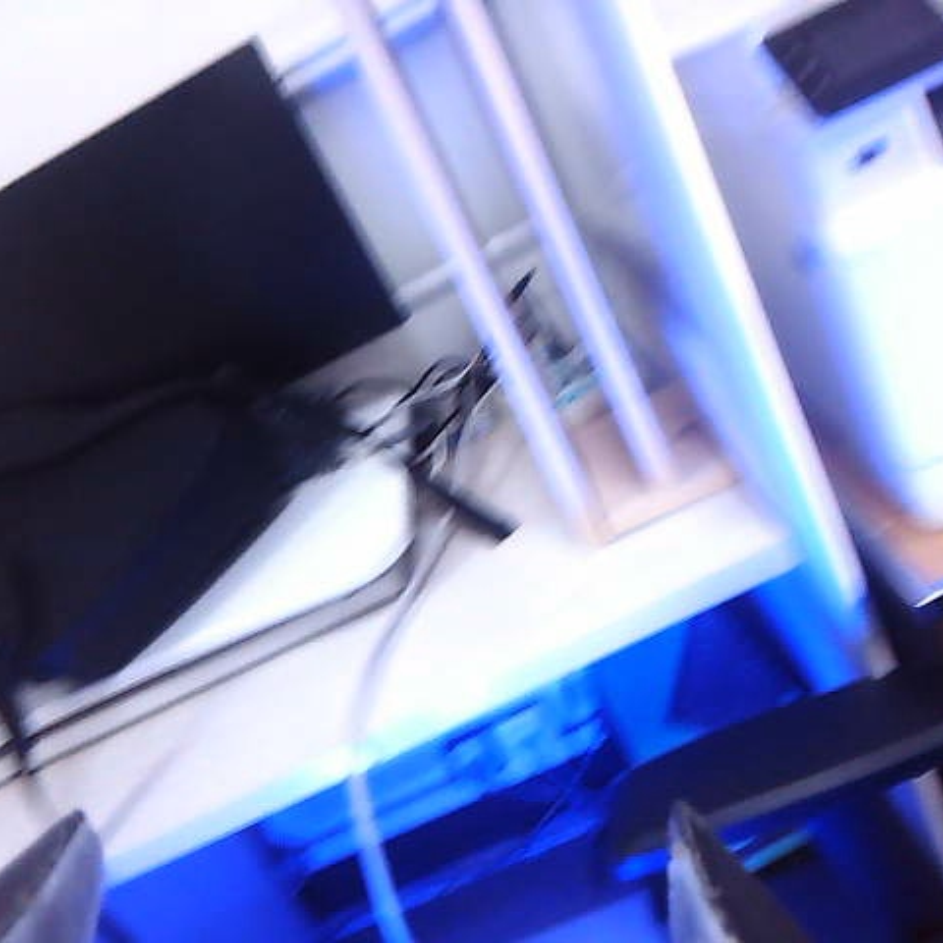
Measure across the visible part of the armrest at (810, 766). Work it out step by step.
Actual span ≈ 6.8 cm
Endpoints: (788, 706), (824, 804)
Span in pixels = sqrt((824 - 788)^2 + (804 - 706)^2) = 104 px
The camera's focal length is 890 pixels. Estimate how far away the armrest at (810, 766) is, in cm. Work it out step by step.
Depth = focal length * actual span / span in pixels = 890 * 6.8 / 104 = 58.2 cm
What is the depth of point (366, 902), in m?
1.387
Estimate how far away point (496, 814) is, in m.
1.384
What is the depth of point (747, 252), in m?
0.678
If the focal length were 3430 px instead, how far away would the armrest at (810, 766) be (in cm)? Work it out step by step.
Depth = focal length * actual span / span in pixels = 3430 * 6.8 / 104 = 224.3 cm
